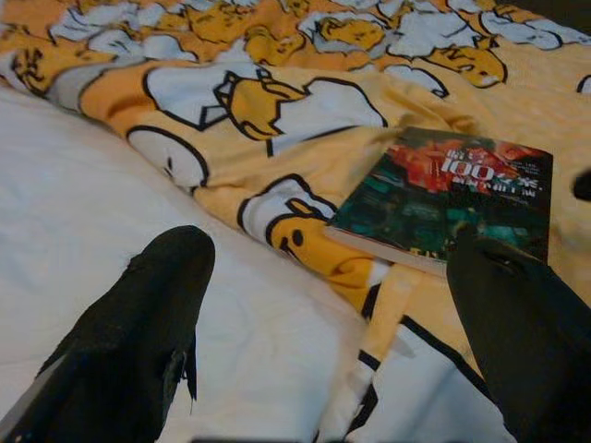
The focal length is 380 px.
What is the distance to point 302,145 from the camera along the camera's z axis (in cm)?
34.1

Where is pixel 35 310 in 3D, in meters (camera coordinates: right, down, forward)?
(-0.184, 0.063, 0.261)

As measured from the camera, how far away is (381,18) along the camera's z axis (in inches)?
24.18

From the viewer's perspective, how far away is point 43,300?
26.7 cm

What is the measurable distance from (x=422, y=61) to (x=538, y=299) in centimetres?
49.2

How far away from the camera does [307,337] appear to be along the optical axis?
24.8 cm

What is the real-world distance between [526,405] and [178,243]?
77 mm

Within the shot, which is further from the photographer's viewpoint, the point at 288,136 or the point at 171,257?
the point at 288,136

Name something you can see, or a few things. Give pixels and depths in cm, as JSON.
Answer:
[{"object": "book", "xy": [453, 199], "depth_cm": 28.3}]

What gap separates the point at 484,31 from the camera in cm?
56.7

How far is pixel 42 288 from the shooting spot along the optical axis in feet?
0.897

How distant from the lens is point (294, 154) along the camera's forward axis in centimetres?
33.2

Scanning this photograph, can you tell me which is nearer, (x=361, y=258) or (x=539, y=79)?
(x=361, y=258)

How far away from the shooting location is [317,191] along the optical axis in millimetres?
298

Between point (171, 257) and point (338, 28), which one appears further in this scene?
point (338, 28)

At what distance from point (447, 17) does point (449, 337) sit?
0.589m

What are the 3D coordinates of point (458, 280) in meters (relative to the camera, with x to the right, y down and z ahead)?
(0.040, 0.015, 0.094)

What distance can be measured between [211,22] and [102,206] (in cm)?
41.6
